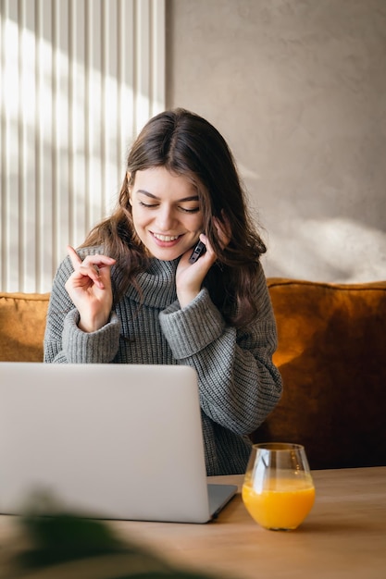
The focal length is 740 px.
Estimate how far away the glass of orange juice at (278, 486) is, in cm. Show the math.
Opposite edges: (278, 443), (278, 530)
True size ≈ 9.9 cm
Size in the image = 530 − 443 = 87 px
Distance from the camera = focal length × true size / size in the image = 740 × 9.9 / 87 = 84.2 cm
